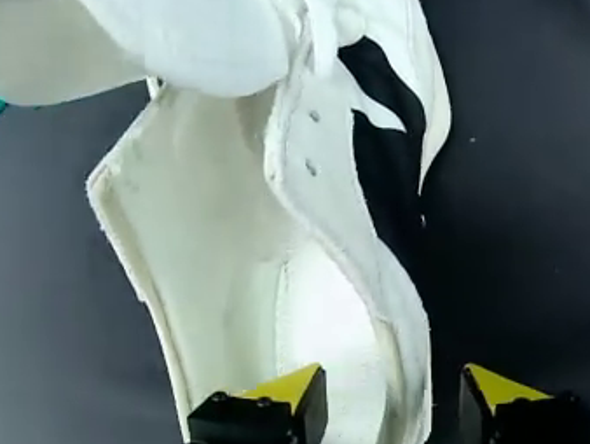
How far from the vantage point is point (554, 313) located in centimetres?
13.9

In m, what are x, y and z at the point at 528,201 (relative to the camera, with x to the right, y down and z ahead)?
(0.109, -0.010, 0.148)

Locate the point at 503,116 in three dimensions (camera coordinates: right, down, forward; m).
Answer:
(0.100, -0.054, 0.155)

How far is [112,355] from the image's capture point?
0.23 meters

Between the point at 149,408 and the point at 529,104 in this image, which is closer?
the point at 529,104

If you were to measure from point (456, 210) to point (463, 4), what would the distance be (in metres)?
0.12

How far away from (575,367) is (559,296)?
0.132 ft

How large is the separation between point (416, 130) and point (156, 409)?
23.2cm

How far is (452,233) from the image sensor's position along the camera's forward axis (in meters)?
0.16

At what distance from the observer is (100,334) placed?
23.1 cm

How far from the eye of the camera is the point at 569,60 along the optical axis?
0.472 ft

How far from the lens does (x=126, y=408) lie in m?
0.22

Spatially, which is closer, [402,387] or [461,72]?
[402,387]

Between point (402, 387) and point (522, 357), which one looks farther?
point (522, 357)

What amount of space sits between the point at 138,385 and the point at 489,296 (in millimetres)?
223

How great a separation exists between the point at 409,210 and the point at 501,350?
82mm

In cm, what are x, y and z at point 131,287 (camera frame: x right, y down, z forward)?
(-10.9, 4.0, 22.1)

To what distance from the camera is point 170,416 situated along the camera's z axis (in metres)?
0.21

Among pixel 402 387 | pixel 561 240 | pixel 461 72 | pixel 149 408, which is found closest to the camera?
pixel 402 387

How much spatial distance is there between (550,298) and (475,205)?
0.195 feet

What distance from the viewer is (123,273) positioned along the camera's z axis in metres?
0.22

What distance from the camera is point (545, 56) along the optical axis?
5.87 inches

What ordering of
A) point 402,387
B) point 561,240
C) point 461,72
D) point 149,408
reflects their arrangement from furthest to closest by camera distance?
point 149,408 → point 461,72 → point 561,240 → point 402,387
